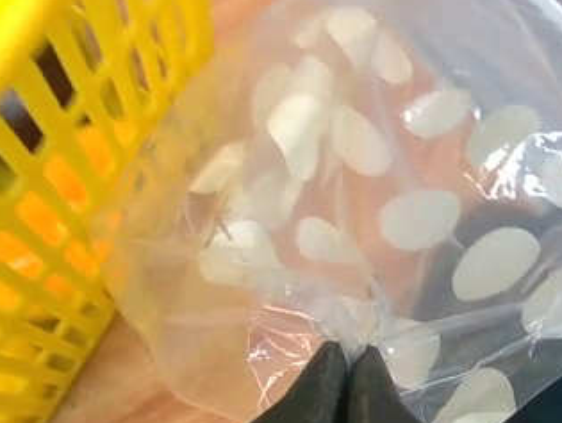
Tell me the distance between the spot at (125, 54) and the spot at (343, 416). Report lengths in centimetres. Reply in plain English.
The spot at (125, 54) and the spot at (343, 416) are 17.3 cm apart.
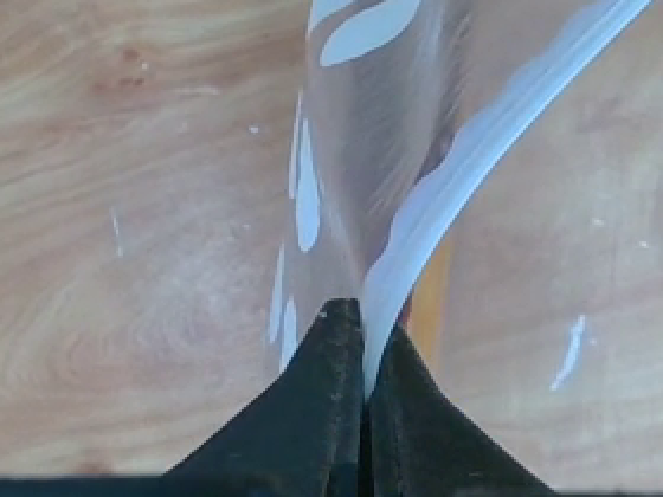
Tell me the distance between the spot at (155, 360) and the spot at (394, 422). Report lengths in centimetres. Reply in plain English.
The spot at (155, 360) and the spot at (394, 422) are 30.9 cm apart.
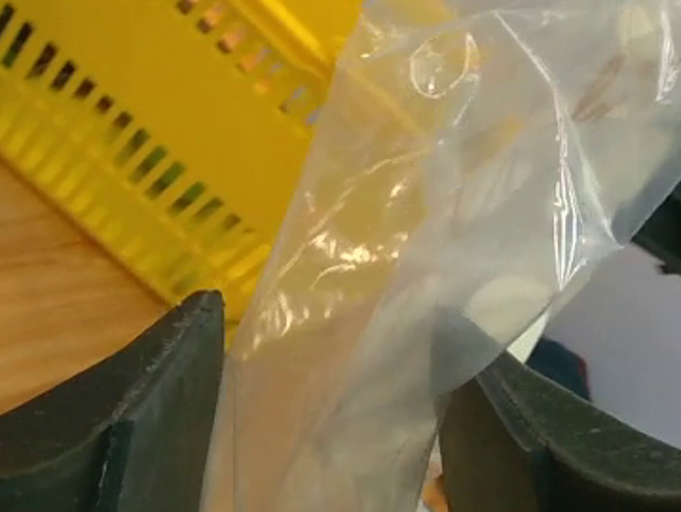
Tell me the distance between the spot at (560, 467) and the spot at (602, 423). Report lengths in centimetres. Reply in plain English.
The spot at (560, 467) and the spot at (602, 423) are 2.0 cm apart.
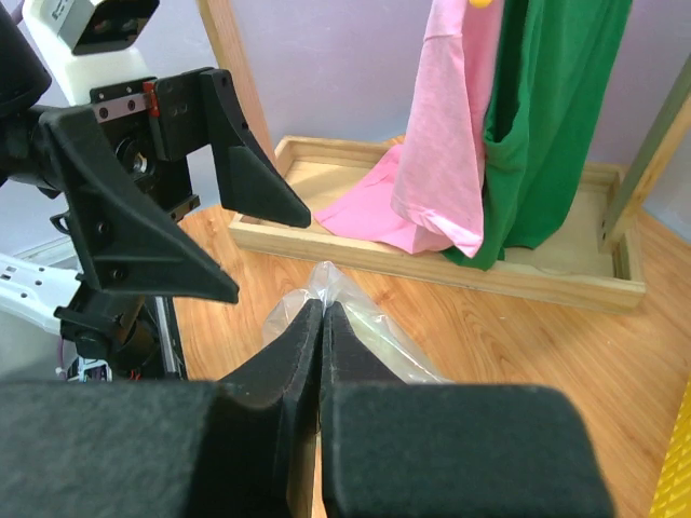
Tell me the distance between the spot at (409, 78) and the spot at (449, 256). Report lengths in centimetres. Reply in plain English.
The spot at (409, 78) and the spot at (449, 256) are 43.3 cm apart.
